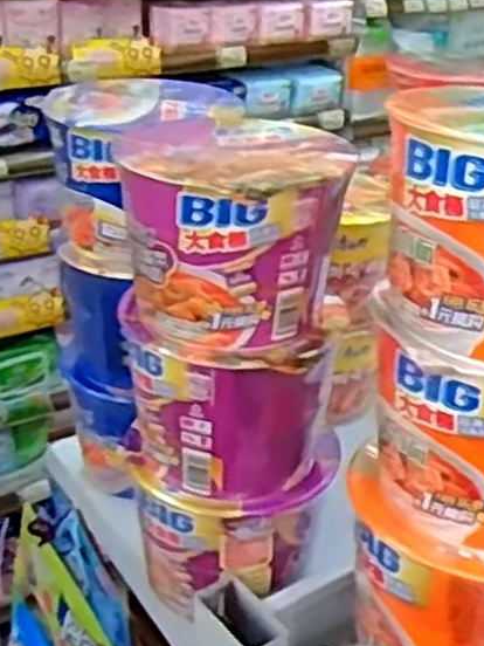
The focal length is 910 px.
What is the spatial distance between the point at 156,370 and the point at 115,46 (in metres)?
1.224

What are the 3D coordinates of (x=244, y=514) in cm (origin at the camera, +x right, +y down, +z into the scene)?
(0.2, 11.9, 58.7)

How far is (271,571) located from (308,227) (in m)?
0.239

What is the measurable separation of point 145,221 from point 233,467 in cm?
16.5

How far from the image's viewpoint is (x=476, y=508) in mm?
463

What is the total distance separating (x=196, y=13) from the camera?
68.51 inches

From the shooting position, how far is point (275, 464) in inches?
23.10

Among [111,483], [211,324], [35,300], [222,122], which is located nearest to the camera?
[211,324]

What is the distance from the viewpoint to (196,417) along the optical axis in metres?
0.549

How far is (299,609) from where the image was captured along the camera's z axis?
23.83 inches

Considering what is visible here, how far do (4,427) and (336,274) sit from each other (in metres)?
1.267

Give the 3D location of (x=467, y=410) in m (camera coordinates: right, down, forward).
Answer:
(0.107, 0.041, 0.439)

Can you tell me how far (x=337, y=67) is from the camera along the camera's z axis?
194.3 centimetres

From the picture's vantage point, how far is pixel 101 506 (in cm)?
75.8

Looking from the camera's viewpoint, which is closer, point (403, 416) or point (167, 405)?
point (403, 416)

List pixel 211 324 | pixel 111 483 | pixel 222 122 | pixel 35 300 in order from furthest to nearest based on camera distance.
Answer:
pixel 35 300, pixel 111 483, pixel 222 122, pixel 211 324

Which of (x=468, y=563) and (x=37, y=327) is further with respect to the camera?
(x=37, y=327)

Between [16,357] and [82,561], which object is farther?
[16,357]

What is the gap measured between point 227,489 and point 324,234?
0.566ft

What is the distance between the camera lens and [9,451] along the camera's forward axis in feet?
6.310

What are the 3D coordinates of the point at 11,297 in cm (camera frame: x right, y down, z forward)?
(-43.9, -4.9, 172.6)

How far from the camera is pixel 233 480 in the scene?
579mm

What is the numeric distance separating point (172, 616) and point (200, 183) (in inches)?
12.69
